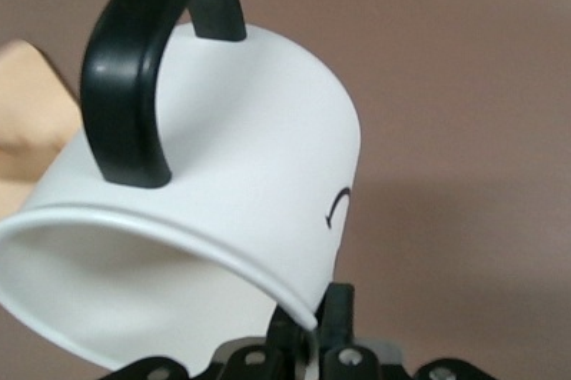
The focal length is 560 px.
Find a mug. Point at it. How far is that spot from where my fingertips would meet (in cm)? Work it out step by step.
Where the fingertips would meet: at (316, 335), depth ≈ 16.4 cm
Mug: at (189, 216), depth ≈ 11.7 cm
Forward = object depth - fingertip depth = 11.7 - 16.4 = -4.7 cm
Right of the fingertips ≈ -2.4 cm
Down from the fingertips ≈ -4.3 cm
Straight-line distance = sqrt(forward^2 + right^2 + down^2) = sqrt((-4.7)^2 + (-2.4)^2 + (-4.3)^2) = 6.8 cm
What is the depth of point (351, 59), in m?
0.496
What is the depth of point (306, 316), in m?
0.134
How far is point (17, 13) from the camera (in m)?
0.494
